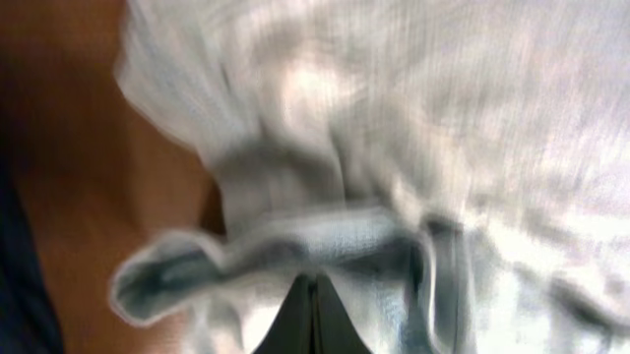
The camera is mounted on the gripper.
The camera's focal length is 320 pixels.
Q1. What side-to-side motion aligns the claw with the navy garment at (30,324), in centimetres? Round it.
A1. 12 to the left

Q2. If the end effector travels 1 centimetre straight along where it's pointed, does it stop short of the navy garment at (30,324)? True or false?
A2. True.

